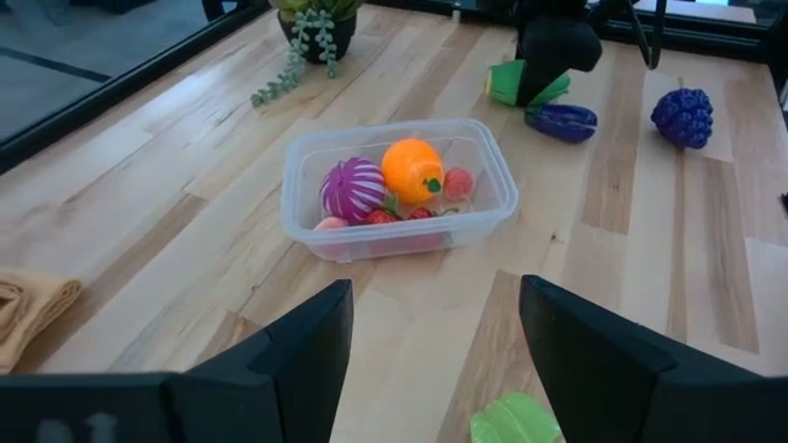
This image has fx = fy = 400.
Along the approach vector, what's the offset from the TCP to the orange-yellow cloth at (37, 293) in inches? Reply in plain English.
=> The approach-axis offset between the TCP and the orange-yellow cloth at (37, 293) is 5.8in.
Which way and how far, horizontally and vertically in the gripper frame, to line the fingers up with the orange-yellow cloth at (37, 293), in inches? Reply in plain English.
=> The sideways and vertical offset from the gripper's axis to the orange-yellow cloth at (37, 293) is 10.4in to the left and 3.3in down.
